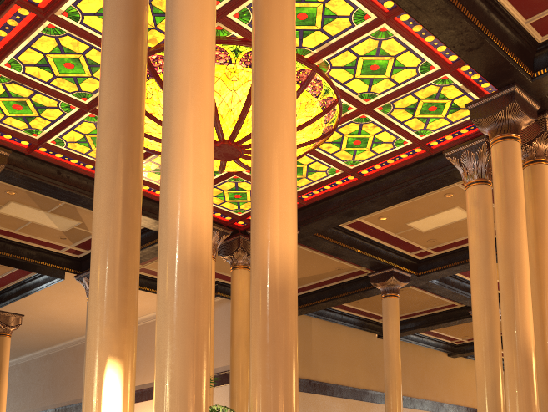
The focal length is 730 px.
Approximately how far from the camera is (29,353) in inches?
924

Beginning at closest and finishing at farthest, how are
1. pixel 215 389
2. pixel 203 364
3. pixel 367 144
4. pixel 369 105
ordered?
pixel 203 364, pixel 369 105, pixel 367 144, pixel 215 389

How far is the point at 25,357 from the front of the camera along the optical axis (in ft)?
78.1

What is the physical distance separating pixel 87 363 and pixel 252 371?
116 centimetres

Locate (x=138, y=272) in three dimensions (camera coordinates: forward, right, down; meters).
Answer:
(5.41, -1.00, 0.48)

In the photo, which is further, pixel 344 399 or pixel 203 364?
pixel 344 399

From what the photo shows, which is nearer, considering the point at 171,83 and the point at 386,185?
the point at 171,83

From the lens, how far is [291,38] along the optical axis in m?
6.09

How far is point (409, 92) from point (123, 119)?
4772 mm

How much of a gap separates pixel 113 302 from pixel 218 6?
13.2 feet

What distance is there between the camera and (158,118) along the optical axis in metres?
9.29

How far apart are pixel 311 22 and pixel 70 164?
466 cm

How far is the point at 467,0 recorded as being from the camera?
783cm

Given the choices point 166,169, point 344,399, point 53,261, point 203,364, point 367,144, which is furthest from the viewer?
point 344,399

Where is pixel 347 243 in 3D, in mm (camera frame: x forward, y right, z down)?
(13766, 1376, 696)

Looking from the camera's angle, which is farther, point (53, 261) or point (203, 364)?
point (53, 261)

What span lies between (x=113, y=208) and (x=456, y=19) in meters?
4.24

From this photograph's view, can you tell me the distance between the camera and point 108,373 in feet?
16.3

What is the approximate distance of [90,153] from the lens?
36.0 ft

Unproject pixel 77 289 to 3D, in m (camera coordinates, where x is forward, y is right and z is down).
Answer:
(17.31, -4.60, 1.96)

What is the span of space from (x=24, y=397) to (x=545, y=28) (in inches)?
791

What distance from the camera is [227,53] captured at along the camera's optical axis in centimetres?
858

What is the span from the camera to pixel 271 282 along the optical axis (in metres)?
5.22
